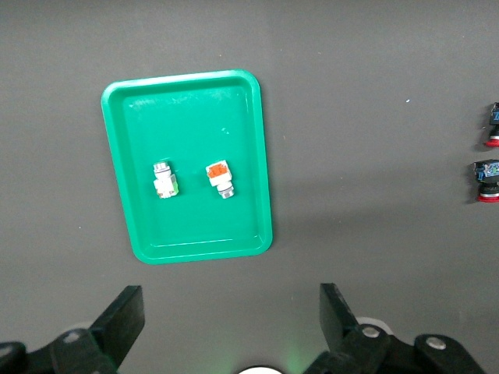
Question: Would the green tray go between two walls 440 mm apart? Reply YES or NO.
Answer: YES

